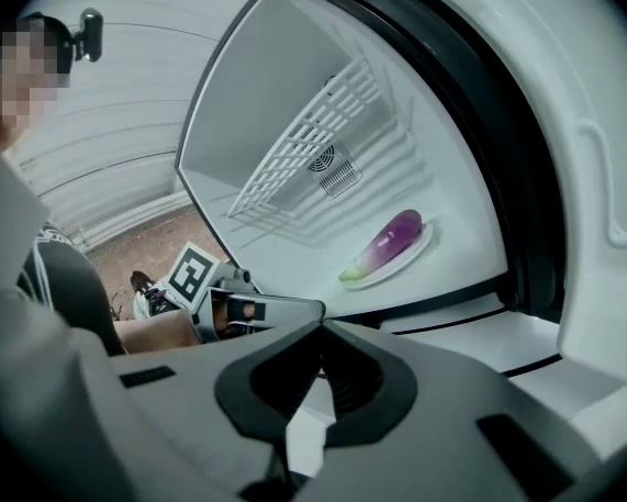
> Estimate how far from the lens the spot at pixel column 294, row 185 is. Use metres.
About 0.412 m
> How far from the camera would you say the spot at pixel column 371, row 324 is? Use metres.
About 0.233 m
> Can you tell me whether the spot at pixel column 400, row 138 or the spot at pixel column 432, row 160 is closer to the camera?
The spot at pixel column 432, row 160
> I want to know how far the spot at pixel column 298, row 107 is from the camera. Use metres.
About 0.301 m
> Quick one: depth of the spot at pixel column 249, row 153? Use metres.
About 0.378 m
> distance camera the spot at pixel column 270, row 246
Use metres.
About 0.390 m
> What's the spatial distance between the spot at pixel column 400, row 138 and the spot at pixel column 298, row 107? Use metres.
About 0.236 m
